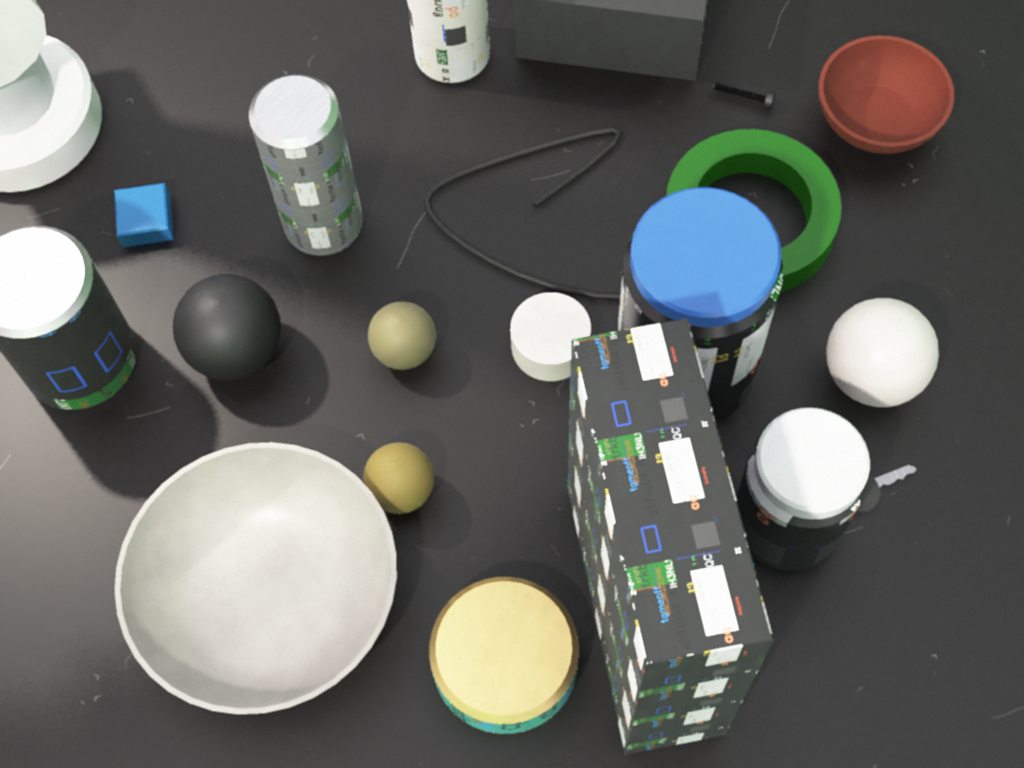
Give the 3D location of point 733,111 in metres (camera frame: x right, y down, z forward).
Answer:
(0.153, -0.188, 1.038)

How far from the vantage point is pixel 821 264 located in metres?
0.984

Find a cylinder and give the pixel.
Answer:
(547, 334)

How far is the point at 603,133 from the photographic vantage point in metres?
1.030

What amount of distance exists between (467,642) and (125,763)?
209 mm

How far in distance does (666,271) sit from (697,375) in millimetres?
105

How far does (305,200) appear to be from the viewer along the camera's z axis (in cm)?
93.1

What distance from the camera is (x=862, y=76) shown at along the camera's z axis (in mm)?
1037

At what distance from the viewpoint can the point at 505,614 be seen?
85.7 cm

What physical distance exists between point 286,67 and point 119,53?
0.398 feet

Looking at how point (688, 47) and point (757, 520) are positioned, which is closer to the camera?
point (757, 520)

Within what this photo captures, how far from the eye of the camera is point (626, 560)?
68.9cm

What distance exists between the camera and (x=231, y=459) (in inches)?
35.30

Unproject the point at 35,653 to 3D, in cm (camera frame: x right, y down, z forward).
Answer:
(-28.2, 16.0, 89.0)

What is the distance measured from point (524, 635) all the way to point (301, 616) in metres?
0.138

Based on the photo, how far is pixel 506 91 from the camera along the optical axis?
1.050 metres

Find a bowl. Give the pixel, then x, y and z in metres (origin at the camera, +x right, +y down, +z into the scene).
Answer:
(255, 578), at (-0.154, 0.117, 0.902)

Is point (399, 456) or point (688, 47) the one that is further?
point (688, 47)

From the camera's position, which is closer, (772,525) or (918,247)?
(772,525)
